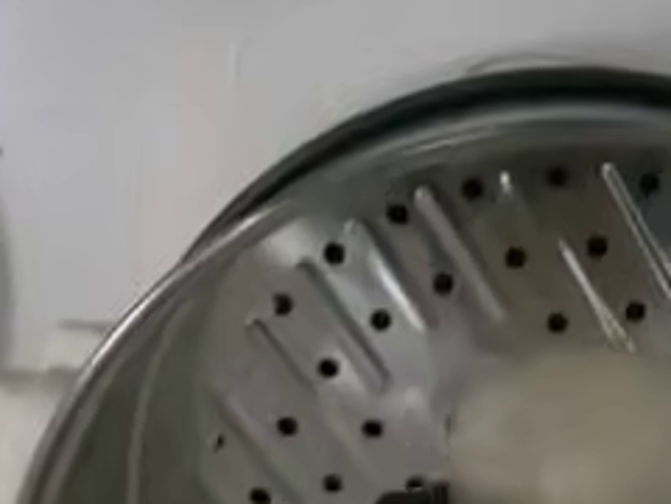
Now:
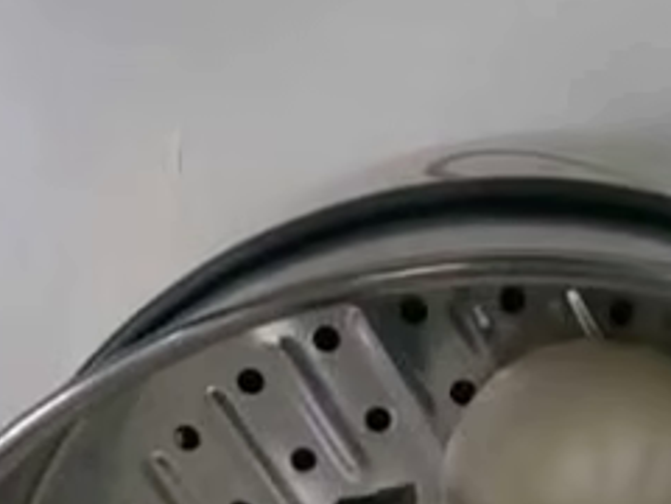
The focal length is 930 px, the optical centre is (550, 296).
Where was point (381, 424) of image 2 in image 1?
[446, 287]
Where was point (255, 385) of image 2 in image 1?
[338, 256]
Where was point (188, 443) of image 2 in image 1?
[282, 309]
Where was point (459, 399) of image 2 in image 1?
[513, 263]
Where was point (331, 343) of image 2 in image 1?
[402, 216]
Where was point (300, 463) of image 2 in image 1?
[379, 322]
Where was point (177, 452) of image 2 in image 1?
[273, 316]
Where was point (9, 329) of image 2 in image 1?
[88, 230]
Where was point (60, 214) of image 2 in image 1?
[129, 123]
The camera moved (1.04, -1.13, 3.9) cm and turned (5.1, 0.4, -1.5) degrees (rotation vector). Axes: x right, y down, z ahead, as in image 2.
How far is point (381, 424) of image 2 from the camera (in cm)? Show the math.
In image 1: (446, 287)
Lens distortion: small
With the camera's turn undone = (446, 287) rotated by (-5.1, -0.4, 1.5) degrees = (438, 367)
Parallax in x = 438 − 381 = 57 px
Pixels from centre = 438 − 550 = -112 px
Depth = (focal length × move right − pixels from centre × move ahead) / parallax = (930 × 1.04 − (-112) × 3.9) / 57 = (967.2 − (-436.8)) / 57 = 1404 / 57 = 24.6 cm
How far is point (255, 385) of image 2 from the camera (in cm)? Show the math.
In image 1: (338, 256)
Lens distortion: small
With the camera's turn undone = (338, 256) rotated by (-5.1, -0.4, 1.5) degrees = (331, 333)
Parallax in x = 331 − 255 = 76 px
Pixels from centre = 331 − 550 = -219 px
Depth = (focal length × move right − pixels from centre × move ahead) / parallax = (930 × 1.04 − (-219) × 3.9) / 76 = (967.2 − (-854.1)) / 76 = 1821.3 / 76 = 24.0 cm
